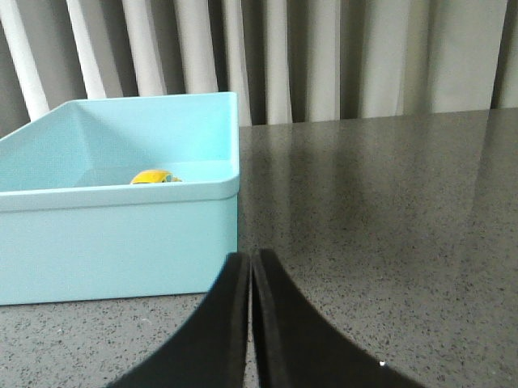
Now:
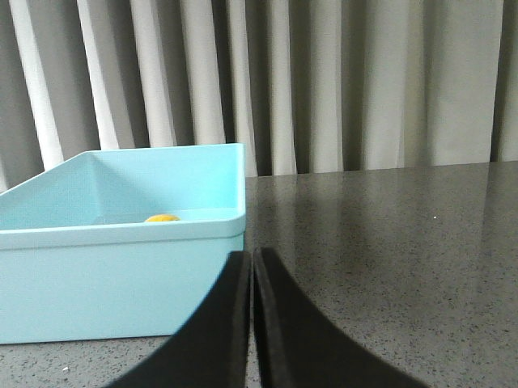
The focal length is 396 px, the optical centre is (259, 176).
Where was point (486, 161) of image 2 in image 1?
[487, 108]
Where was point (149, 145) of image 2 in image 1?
[137, 93]
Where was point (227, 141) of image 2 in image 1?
[219, 88]
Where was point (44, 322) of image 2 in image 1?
[35, 284]
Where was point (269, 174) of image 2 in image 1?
[264, 122]
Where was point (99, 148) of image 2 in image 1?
[85, 95]
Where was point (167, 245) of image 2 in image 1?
[158, 208]
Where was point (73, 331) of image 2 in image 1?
[66, 292]
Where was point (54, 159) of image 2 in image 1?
[39, 107]
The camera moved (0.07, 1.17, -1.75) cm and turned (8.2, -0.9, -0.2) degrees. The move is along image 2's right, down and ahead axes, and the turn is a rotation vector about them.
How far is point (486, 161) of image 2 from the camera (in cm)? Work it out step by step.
Same point in image 1: (487, 108)
Lens distortion: small
Without the rotation = (487, 108) rotated by (-8.2, 0.9, 0.2) degrees = (492, 166)
Shift in x = 492 − 486 = 6 px, too small to triangulate
Depth by eye ≈ 80.8 cm
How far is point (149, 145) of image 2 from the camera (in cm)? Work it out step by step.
Same point in image 1: (137, 93)
Lens distortion: small
Without the rotation = (137, 93) rotated by (-8.2, 0.9, 0.2) degrees = (146, 151)
Shift in y = 151 − 145 = 6 px, too small to triangulate
Depth by eye ≈ 81.4 cm
